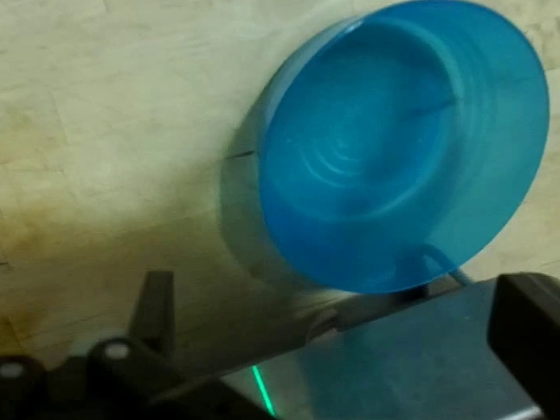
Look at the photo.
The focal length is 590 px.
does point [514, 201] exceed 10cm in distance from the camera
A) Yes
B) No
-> A)
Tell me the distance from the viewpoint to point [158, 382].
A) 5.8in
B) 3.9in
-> B)
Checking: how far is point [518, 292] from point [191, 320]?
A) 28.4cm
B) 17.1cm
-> B)
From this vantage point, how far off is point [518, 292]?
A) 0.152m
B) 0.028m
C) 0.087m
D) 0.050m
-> A)
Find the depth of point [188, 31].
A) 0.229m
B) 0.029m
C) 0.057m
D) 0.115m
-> A)
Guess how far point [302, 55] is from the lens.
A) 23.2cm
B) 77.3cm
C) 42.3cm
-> A)
